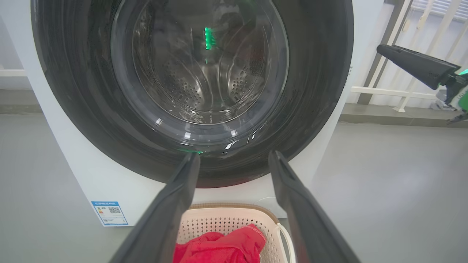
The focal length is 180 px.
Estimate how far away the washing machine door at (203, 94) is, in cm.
29.2
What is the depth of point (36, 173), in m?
0.662
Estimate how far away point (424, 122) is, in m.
1.309
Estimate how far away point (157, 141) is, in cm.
35.8
